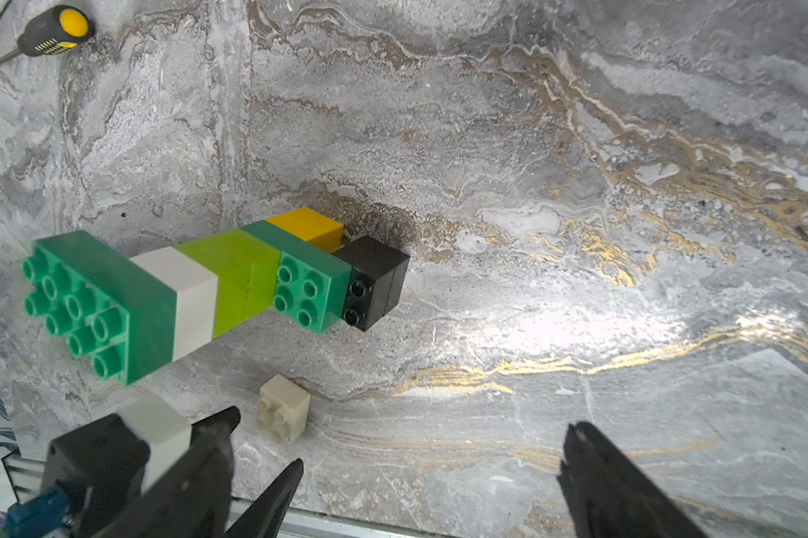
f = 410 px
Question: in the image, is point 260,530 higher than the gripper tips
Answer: No

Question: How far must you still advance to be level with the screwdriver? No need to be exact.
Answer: 275 millimetres

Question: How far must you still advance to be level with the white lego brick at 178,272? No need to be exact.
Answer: 85 millimetres

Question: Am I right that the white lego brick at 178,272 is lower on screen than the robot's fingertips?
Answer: No

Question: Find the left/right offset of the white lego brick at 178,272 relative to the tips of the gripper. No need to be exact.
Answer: Left by 99 millimetres

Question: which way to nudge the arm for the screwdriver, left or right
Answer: Left

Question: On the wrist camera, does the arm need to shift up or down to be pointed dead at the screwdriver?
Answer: Up

